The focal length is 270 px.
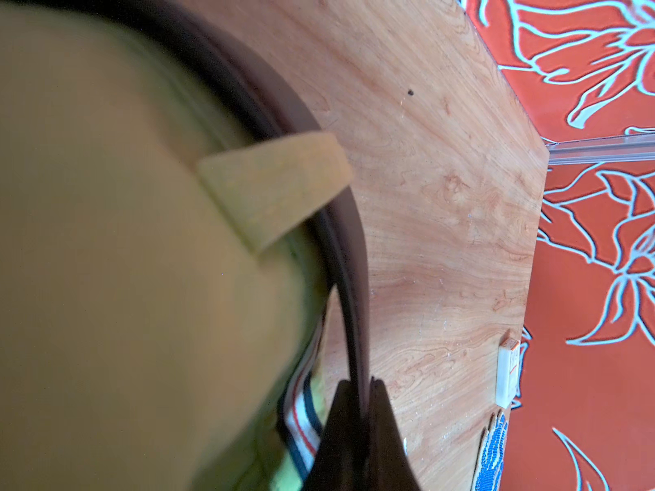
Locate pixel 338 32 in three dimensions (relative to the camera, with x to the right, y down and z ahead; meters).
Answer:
(0.007, -0.124, 0.168)

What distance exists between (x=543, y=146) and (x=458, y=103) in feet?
1.07

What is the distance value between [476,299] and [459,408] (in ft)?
0.44

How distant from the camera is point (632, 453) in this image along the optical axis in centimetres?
42.1

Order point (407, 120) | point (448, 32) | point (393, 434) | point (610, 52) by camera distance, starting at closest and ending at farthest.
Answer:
point (393, 434) → point (407, 120) → point (448, 32) → point (610, 52)

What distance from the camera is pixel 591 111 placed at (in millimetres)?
400

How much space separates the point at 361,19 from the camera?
0.582 feet

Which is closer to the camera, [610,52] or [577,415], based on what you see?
[610,52]

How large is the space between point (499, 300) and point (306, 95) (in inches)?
16.06

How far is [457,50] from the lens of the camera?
0.25 metres

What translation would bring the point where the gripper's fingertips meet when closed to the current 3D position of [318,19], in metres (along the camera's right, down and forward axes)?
(-0.015, -0.171, 0.062)

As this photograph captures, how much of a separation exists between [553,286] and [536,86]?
14.75 inches

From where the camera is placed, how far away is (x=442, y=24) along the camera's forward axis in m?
0.23

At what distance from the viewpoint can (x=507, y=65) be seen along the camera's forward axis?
0.35 meters

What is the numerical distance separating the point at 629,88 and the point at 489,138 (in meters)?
0.23

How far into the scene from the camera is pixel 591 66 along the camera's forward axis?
1.038ft

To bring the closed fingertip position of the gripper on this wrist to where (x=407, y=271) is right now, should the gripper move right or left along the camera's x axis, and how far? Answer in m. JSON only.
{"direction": "right", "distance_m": 0.062}

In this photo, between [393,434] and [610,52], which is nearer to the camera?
[393,434]

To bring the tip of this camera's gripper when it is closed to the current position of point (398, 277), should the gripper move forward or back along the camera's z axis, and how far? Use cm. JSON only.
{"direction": "forward", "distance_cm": 13.7}

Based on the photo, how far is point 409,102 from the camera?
218mm

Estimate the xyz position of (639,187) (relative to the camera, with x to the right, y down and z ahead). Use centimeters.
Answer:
(56.8, -9.8, 43.9)

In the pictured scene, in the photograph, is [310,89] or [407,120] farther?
[407,120]

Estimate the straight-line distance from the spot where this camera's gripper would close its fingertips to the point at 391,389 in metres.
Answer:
0.17

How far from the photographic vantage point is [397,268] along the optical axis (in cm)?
23.2

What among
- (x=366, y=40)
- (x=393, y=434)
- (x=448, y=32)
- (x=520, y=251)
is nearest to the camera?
(x=393, y=434)

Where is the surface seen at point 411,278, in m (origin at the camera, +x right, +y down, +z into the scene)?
(0.078, 0.028, 0.247)
